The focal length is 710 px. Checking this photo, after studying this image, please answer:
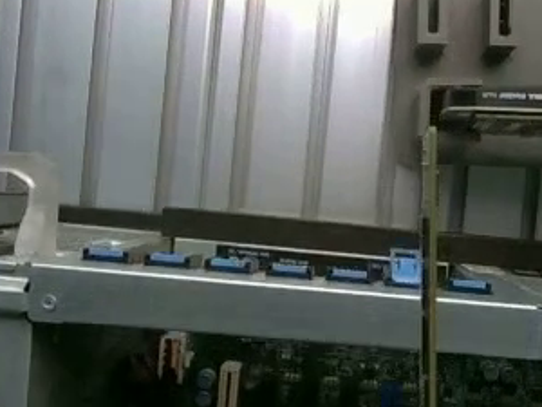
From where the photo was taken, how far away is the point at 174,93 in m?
0.390

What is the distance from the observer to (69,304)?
8.92 inches

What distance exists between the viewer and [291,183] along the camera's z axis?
38.5cm

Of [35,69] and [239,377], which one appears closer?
[239,377]

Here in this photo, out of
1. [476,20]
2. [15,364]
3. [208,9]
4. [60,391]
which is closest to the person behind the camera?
[15,364]

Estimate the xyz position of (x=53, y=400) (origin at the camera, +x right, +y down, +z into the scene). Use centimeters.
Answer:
(-7.4, 6.8, 25.6)

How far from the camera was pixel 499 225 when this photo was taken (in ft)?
1.243

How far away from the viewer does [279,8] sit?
38.3cm

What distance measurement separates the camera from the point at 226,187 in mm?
388

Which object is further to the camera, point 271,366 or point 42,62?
point 42,62

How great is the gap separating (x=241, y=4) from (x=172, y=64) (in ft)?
0.158

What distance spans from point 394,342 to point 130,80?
23.4 cm

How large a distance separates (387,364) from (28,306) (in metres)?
0.200

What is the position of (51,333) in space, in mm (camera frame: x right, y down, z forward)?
(-72, 43, 248)

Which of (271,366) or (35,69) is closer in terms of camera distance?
(271,366)

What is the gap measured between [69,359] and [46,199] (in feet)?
0.189

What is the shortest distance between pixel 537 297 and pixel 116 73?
0.254 meters

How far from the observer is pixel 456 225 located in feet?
1.251

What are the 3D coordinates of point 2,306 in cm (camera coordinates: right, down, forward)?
(-8.0, 3.1, 22.9)

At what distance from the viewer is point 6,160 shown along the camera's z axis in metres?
0.262

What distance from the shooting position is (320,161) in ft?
1.256

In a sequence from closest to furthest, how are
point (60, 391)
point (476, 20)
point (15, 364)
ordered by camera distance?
point (15, 364) → point (60, 391) → point (476, 20)

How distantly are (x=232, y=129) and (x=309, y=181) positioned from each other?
50mm
